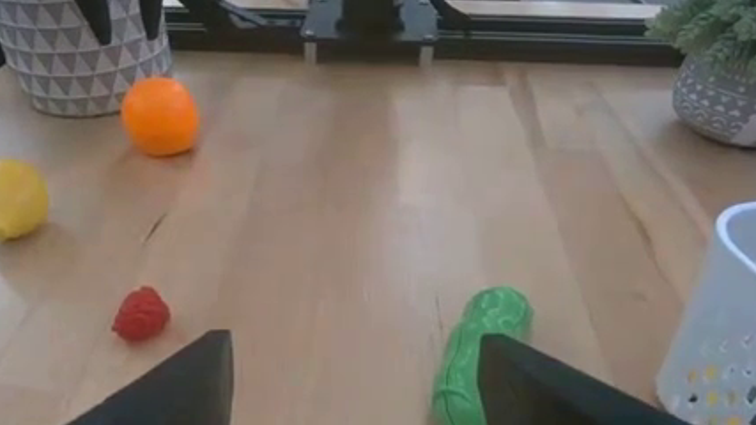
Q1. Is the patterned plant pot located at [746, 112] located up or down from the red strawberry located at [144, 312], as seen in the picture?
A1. Up

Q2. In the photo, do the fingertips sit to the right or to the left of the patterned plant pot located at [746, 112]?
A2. Left

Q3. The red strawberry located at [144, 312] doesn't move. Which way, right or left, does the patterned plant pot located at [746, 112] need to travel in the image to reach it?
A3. Left

